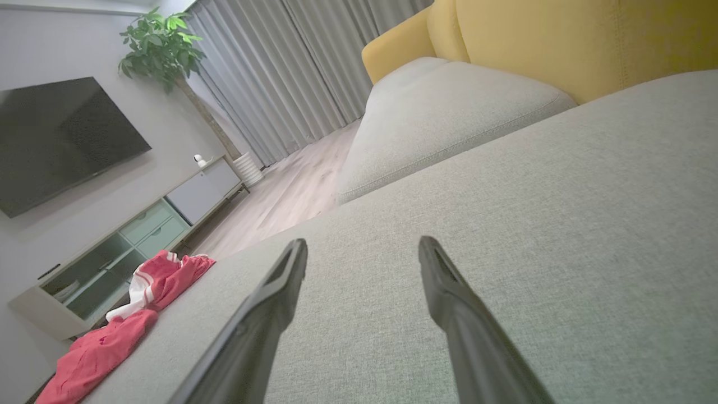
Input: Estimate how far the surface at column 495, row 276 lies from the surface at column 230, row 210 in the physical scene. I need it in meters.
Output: Looks like 3.108 m.
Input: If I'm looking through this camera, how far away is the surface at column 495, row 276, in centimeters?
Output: The surface at column 495, row 276 sits about 20.6 cm away.
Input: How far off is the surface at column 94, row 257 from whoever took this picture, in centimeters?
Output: Looks like 172.2 cm.
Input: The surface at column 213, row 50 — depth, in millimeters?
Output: Somewhere near 3385 mm.
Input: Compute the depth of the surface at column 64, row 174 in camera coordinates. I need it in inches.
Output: Estimated at 71.5 in.
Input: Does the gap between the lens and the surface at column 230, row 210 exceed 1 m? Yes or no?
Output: yes
